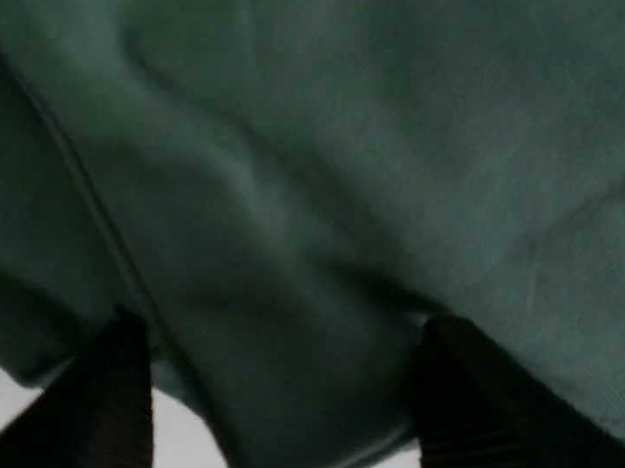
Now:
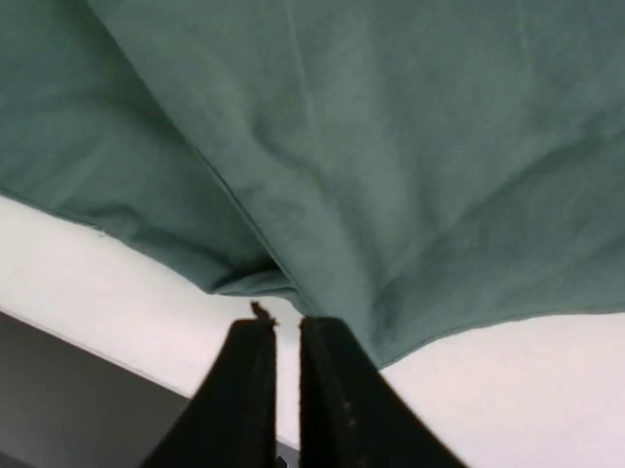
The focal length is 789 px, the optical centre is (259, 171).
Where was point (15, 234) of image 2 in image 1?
out of view
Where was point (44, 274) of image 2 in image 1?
out of view
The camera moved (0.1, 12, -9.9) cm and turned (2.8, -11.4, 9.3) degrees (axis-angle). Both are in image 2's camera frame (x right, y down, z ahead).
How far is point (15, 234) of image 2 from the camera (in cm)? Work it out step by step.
Same point in image 1: out of view, so can't triangulate
Depth ≈ 26.7 cm
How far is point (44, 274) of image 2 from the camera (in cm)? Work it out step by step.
Same point in image 1: out of view, so can't triangulate
Depth ≈ 26.6 cm
